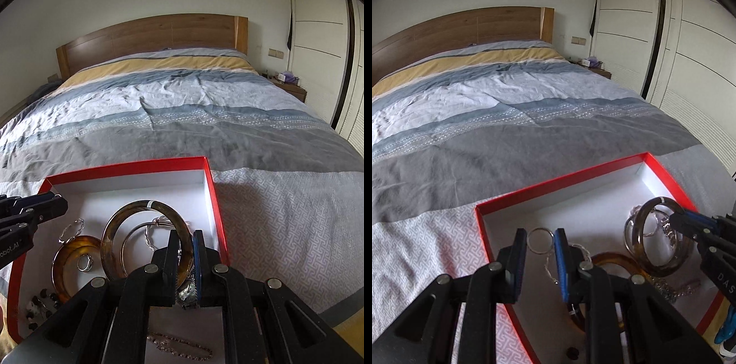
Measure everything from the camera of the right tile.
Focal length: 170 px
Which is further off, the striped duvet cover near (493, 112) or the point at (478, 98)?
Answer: The point at (478, 98) is farther.
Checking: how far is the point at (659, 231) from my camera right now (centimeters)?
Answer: 16.3 centimeters.
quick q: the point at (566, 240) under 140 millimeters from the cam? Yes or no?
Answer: Yes.
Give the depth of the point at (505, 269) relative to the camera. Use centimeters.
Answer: About 7.3 centimeters from the camera.
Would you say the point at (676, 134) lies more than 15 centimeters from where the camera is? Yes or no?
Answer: Yes.
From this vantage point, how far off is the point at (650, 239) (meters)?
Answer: 0.157 meters from the camera.
